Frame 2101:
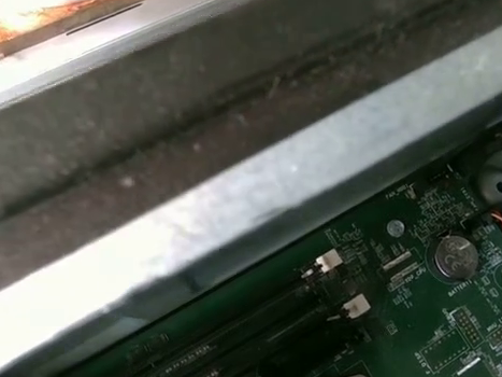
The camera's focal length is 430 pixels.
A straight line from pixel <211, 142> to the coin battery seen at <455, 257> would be 17.7 centimetres long.
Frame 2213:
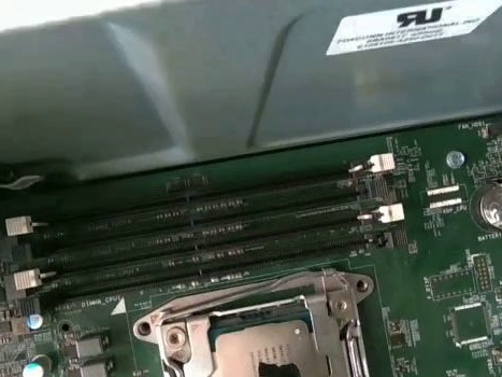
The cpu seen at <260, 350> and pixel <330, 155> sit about 8.7 centimetres from each other.
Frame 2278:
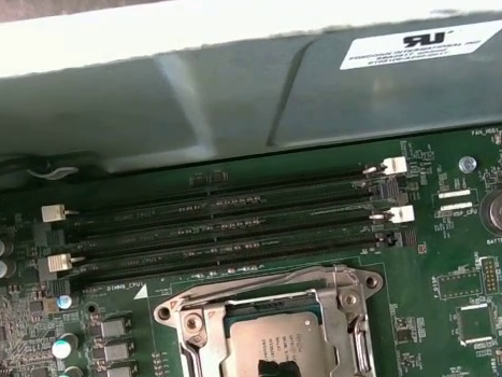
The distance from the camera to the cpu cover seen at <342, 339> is 18.0 centimetres.
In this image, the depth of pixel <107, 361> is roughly 18.2 centimetres.
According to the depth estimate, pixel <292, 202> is 19.0 centimetres from the camera.
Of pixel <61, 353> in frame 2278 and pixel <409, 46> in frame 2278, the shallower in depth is pixel <409, 46> in frame 2278.
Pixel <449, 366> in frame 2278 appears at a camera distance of 18.8 centimetres.
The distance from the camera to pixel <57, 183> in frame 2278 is 19.0 centimetres.
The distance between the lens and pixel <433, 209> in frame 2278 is 19.4 centimetres.
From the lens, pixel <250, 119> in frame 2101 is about 3.7 centimetres away.
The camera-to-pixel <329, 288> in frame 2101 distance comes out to 17.5 centimetres.
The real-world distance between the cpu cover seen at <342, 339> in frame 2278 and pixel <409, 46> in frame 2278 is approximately 13.2 centimetres.
